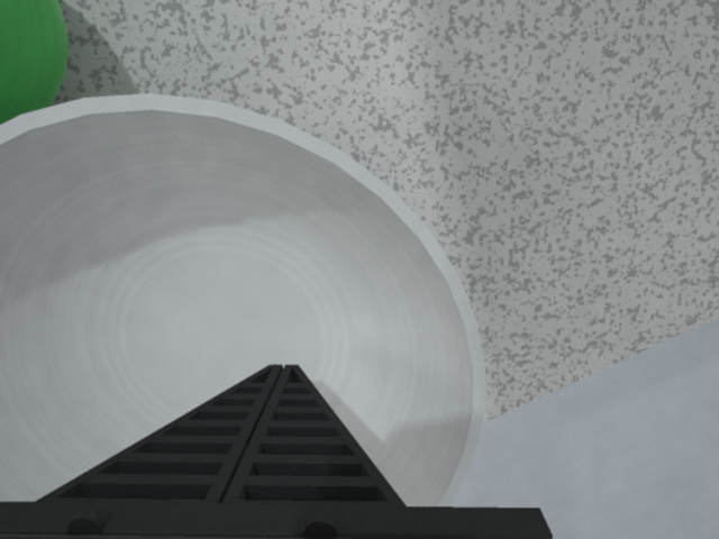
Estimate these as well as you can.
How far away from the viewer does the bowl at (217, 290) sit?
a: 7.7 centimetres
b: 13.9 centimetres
b
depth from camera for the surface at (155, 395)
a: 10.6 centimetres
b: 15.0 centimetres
b
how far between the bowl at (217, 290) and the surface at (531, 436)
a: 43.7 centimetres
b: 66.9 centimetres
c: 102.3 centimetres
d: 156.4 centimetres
c
